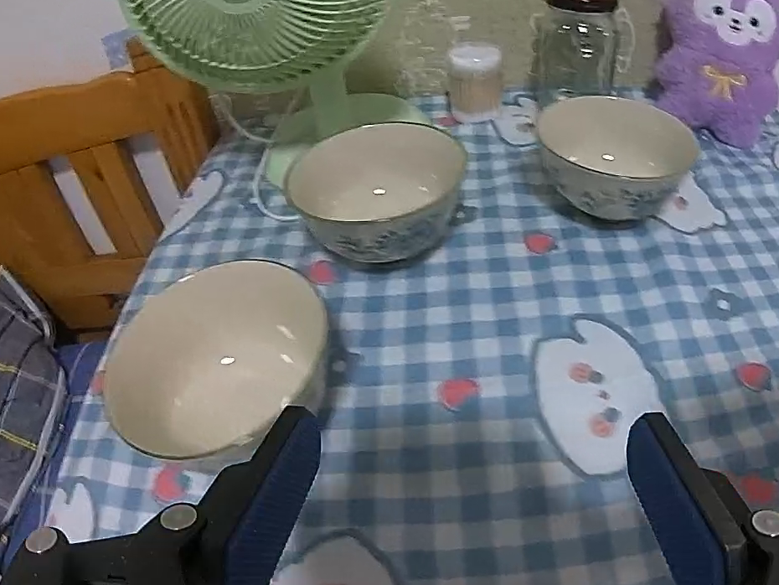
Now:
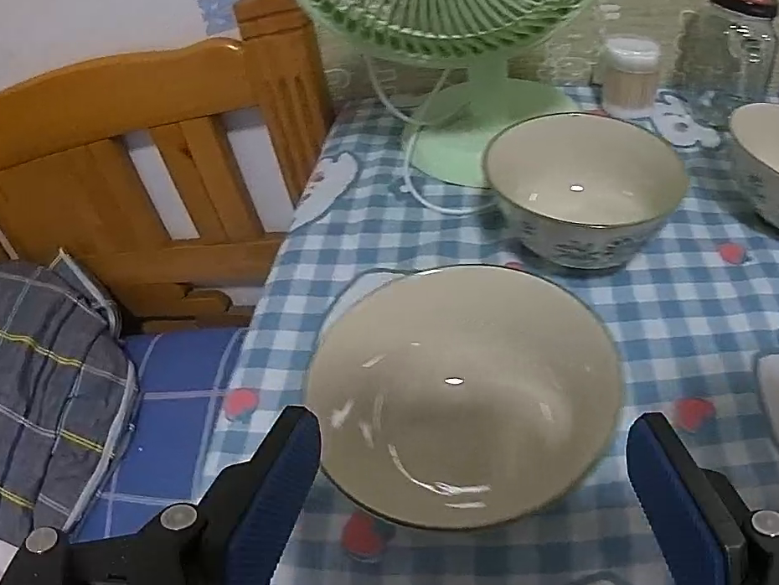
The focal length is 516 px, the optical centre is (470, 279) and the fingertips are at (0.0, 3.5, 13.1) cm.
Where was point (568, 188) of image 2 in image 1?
[371, 193]
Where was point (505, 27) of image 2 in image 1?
[303, 53]
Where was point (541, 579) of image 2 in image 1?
[301, 532]
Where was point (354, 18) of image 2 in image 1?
[184, 57]
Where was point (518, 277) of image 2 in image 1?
[273, 272]
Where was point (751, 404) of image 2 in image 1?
[521, 385]
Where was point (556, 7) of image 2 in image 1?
[347, 34]
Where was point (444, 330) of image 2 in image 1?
[222, 317]
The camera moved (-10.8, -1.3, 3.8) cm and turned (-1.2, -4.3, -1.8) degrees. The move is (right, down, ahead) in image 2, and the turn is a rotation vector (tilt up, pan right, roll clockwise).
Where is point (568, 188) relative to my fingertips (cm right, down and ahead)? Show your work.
In image 1: (371, 193)
Lens distortion: small
Without the rotation = (371, 193) rotated by (1.2, 4.3, 1.8) degrees = (413, 180)
Parallax in x = 413 - 568 = -155 px
Pixels from centre = 413 - 470 = -57 px
Depth = (focal length × move right - pixels from centre × move ahead) / parallax = (516 × (-10.8) - (-57) × 3.8) / (-155) = (-5572.8 - (-216.6)) / (-155) = -5356.2 / (-155) = 34.6 cm
Right of the camera ≈ 6.7 cm
Down from the camera ≈ -6.2 cm
Offset = (right, down, depth) - fingertips = (6.7, -6.2, 34.6) - (0.0, 3.5, 13.1) = (6.7, -9.7, 21.5) cm
Between the fingers? no
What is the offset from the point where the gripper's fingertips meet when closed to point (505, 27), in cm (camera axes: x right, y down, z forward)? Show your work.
In image 1: (303, 53)
Lens distortion: too large to triangulate
Depth ≈ 28.7 cm
Right of the camera ≈ 2.1 cm
Down from the camera ≈ -15.4 cm
Offset = (right, down, depth) - fingertips = (2.1, -15.4, 28.7) - (0.0, 3.5, 13.1) = (2.1, -18.9, 15.6) cm
Between the fingers? no
